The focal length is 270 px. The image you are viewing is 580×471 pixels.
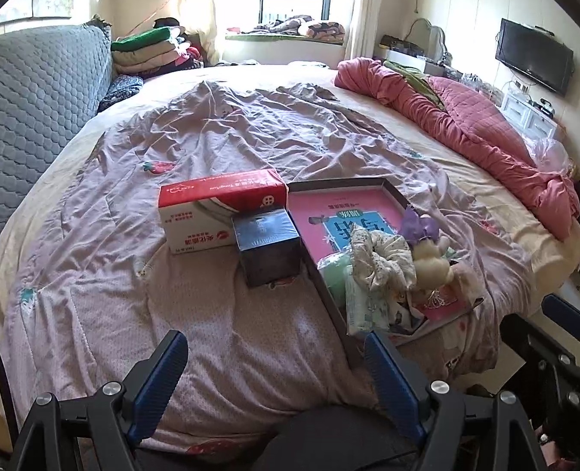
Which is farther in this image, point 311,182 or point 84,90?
point 84,90

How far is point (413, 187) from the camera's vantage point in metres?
0.547

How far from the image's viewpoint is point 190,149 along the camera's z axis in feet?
1.947

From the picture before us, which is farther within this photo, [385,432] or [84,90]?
[84,90]

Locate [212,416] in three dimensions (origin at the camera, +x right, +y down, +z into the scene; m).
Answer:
(-0.078, 0.183, 0.214)

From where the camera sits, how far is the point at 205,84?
723 mm

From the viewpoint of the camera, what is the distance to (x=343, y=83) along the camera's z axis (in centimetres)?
117.4

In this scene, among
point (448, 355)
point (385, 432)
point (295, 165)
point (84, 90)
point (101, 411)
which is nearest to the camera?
point (101, 411)

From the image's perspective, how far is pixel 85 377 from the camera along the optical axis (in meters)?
0.205

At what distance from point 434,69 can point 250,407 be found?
3.148 metres

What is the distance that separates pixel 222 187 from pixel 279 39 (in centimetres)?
299.1

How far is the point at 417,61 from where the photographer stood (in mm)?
2182

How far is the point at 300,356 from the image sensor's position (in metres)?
0.269

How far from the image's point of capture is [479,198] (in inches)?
22.44

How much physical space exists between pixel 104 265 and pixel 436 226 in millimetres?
474

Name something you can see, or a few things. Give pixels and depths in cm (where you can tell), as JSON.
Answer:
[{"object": "floral scrunchie", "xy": [384, 257]}, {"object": "green pack", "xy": [334, 271], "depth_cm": 29.8}, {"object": "grey padded headboard", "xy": [1, 133]}, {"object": "pink quilt", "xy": [473, 133], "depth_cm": 73.3}, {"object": "dark cube box", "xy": [267, 247], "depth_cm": 30.9}, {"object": "purple bow", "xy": [420, 228], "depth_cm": 30.2}]

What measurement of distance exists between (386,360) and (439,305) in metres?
0.270

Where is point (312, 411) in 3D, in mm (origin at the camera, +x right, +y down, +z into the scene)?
(26, 182, 230)
